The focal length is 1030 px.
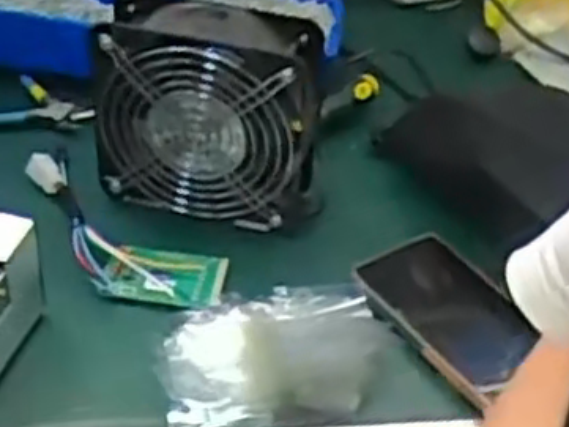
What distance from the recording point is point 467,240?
0.726m

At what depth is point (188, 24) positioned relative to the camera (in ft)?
2.141

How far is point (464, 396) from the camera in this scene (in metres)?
0.627

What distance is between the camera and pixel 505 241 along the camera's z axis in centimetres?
72.8

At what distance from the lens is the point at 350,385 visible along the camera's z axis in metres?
0.617

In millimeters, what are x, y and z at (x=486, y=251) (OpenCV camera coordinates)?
(140, 27, 722)

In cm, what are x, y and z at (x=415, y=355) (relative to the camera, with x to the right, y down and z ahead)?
(8.0, 8.7, 63.1)

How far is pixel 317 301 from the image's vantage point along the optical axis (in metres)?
0.641

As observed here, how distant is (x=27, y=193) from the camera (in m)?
0.743

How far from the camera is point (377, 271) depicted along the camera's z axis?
69.6cm

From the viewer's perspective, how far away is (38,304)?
65.4 centimetres

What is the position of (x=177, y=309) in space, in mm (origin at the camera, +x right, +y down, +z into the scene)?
(-70, 63, 666)
